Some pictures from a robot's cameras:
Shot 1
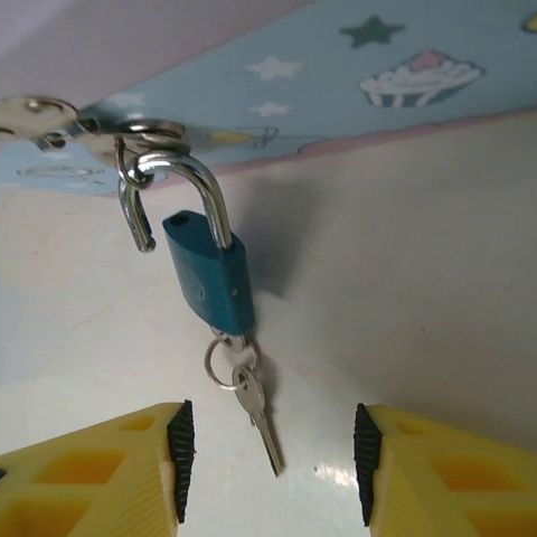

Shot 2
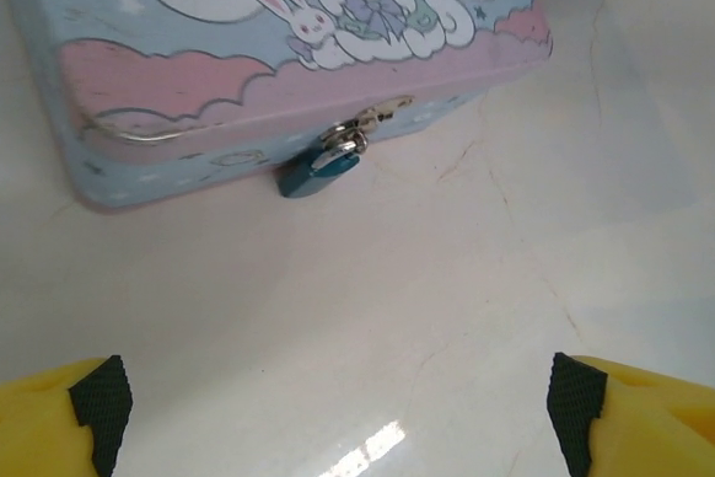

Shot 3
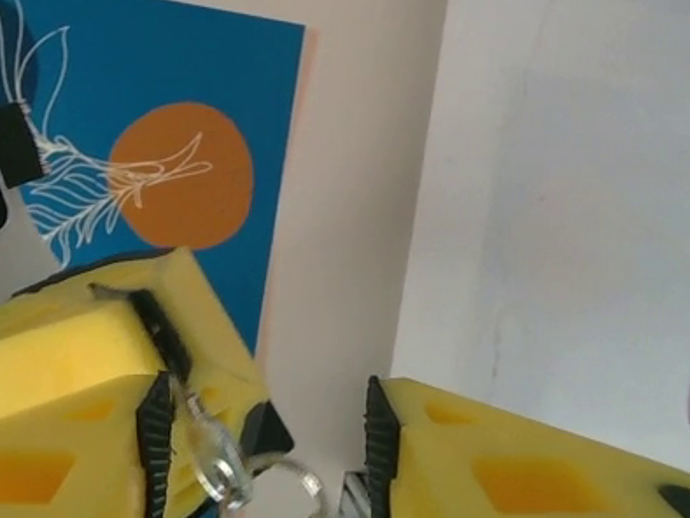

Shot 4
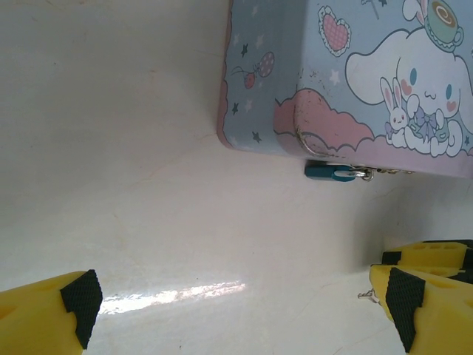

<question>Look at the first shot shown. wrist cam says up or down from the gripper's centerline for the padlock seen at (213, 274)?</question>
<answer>up</answer>
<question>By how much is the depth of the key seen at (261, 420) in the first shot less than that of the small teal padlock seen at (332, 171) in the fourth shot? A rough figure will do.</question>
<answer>7 centimetres</answer>
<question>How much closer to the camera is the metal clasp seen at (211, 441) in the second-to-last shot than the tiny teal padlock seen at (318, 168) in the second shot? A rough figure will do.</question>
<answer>6 centimetres</answer>
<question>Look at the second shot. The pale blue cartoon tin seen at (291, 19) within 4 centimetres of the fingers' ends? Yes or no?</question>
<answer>no</answer>
